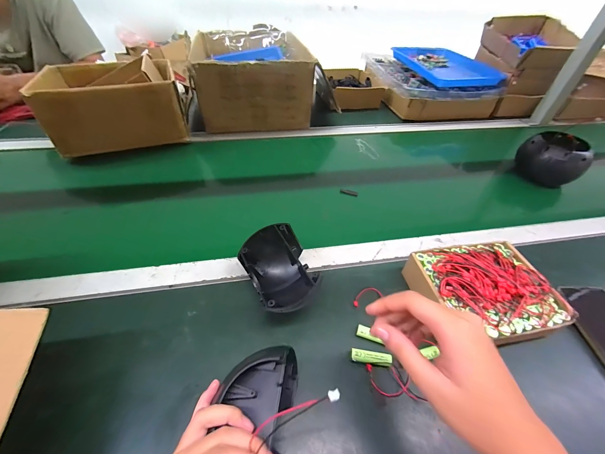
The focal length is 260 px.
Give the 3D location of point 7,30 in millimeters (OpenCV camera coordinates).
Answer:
(-951, -634, 852)

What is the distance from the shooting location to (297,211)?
2.853ft

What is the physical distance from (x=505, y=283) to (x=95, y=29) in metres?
2.33

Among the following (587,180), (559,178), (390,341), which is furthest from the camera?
(587,180)

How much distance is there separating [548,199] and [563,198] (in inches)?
33.64

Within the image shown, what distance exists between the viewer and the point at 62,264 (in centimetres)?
52.8

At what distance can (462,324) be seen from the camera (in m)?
0.18

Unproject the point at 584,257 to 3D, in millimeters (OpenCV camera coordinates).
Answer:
(518, 56, 486)

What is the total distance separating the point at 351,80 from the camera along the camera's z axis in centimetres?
94.7

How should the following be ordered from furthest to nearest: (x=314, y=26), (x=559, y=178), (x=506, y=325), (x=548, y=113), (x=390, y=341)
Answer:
(x=314, y=26), (x=548, y=113), (x=559, y=178), (x=506, y=325), (x=390, y=341)

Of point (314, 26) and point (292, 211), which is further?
point (314, 26)

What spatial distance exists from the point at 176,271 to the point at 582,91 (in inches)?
55.04

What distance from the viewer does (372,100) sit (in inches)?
34.65

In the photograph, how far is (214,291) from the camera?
1.308 ft

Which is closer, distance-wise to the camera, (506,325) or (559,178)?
(506,325)

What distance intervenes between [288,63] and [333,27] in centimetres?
168.3

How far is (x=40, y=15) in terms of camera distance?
833 mm

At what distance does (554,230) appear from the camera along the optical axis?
19.93 inches

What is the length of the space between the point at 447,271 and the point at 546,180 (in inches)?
19.95

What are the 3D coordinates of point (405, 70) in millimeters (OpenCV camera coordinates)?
(364, -551, 930)

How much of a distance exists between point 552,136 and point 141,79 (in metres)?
0.94

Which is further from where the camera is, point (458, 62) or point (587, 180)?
point (587, 180)

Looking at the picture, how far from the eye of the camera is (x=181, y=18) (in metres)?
1.72
